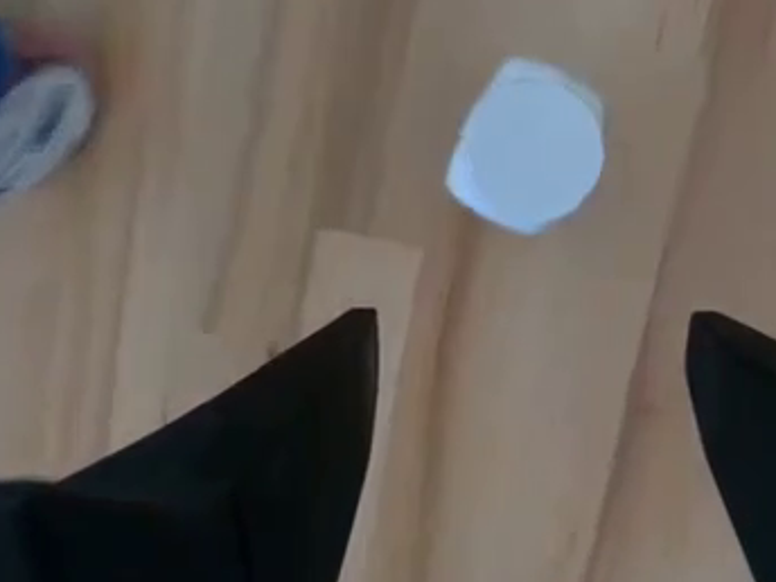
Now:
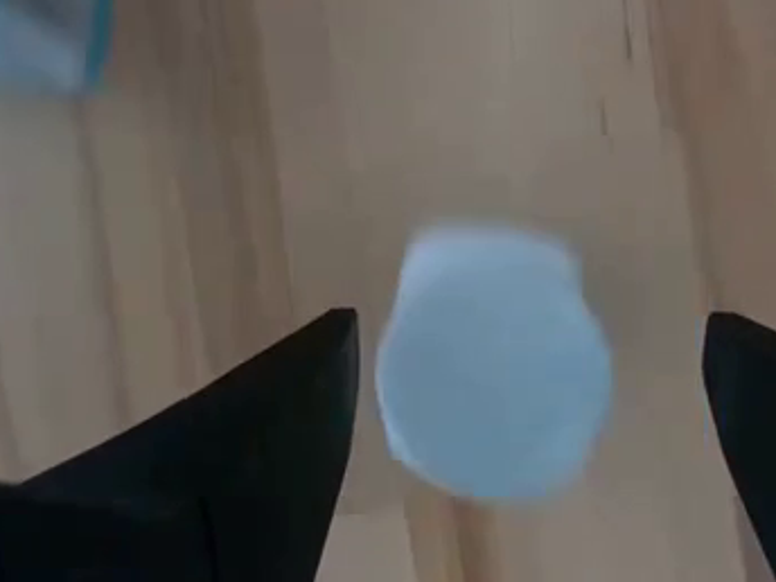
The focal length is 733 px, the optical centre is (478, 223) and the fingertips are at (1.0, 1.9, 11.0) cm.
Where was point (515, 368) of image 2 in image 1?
[546, 147]
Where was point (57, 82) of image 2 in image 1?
out of view
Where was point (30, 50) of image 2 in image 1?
out of view
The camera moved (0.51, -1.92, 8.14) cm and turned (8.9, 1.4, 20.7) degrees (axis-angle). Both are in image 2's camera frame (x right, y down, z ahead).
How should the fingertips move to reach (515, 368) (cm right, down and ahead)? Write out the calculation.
In image 1: (546, 147)
Lens distortion: small
Corrected for the turn = (546, 147) rotated by (-8.9, -1.4, -20.7) degrees = (517, 243)
Parallax in y = 243 − 368 = -125 px
Pixels from centre = 243 − 223 = 20 px
Depth = (focal length × move down − pixels from centre × move ahead) ÷ parallax = (733 × (-1.92) − 20 × 8.14) ÷ (-125) = (-1407.36 − 162.8) ÷ (-125) = -1570.16 ÷ (-125) = 12.6 cm
Right of the camera = (x − centre x) × depth ÷ focal length = (515 − 478) × 12.6 ÷ 733 = 0.6 cm
Down from the camera = (y − centre y) × depth ÷ focal length = (368 − 223) × 12.6 ÷ 733 = 2.5 cm
Offset = (right, down, depth) − fingertips = (0.6, 2.5, 12.6) − (1.0, 1.9, 11.0) = (-0.4, 0.6, 1.6) cm
Is that point where the fingertips would close? maybe
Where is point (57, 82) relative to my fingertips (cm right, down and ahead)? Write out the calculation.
In image 1: out of view, so can't triangulate
Estimated depth ≈ 18.9 cm
Right of the camera ≈ -11.0 cm
Down from the camera ≈ -3.7 cm
Offset = (right, down, depth) − fingertips = (-11.0, -3.7, 18.9) − (1.0, 1.9, 11.0) = (-12.0, -5.6, 7.9) cm
Is that point where the fingertips would close? no
